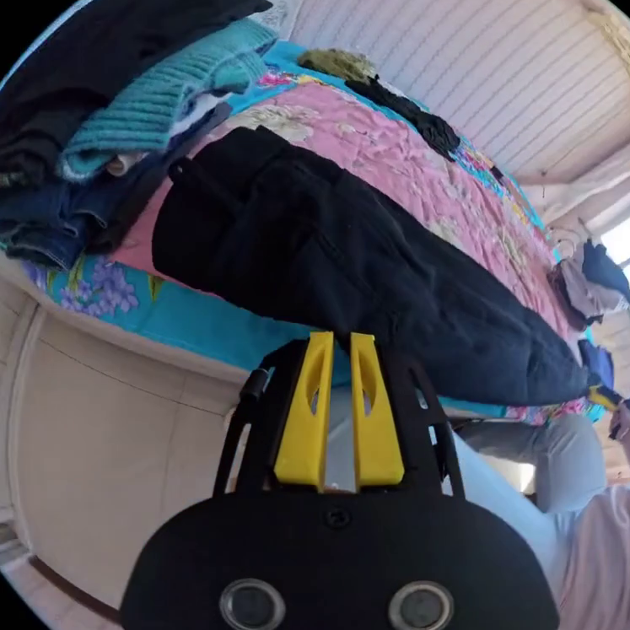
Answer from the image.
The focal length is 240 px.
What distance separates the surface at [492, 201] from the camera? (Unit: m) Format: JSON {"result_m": 0.690}
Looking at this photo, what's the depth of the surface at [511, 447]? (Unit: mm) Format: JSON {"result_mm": 534}
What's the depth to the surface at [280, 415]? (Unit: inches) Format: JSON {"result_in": 3.0}
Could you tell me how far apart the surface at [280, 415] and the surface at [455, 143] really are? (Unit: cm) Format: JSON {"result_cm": 143.0}
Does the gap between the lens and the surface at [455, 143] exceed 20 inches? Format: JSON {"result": true}
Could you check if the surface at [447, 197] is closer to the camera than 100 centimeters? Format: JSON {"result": true}
